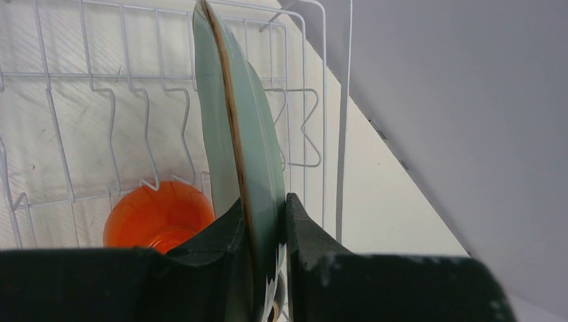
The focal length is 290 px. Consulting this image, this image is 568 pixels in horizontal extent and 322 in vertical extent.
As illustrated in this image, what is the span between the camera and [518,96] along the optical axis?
26.2 cm

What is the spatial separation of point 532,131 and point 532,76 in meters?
0.07

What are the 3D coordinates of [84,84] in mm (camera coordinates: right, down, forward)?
(-190, -77, 274)

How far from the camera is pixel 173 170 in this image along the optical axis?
12.80 inches

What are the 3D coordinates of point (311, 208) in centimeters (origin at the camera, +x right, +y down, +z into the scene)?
(4.3, 6.5, 42.7)

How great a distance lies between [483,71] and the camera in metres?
0.26

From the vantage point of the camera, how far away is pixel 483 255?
64.1 cm

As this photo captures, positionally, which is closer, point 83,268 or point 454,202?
point 83,268

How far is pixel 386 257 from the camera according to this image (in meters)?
0.03

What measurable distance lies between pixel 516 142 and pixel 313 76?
9.68 inches

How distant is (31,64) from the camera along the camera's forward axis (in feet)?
0.83

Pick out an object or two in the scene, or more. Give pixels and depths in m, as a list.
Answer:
- round pale-teal plate (234, 121): 0.112 m

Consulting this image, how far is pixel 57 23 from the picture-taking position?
0.26 meters

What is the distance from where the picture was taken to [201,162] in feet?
1.11

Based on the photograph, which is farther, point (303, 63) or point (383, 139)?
point (383, 139)

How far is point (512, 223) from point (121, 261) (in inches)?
22.54

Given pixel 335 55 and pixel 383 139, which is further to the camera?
pixel 383 139

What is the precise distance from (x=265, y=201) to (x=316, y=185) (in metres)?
0.31
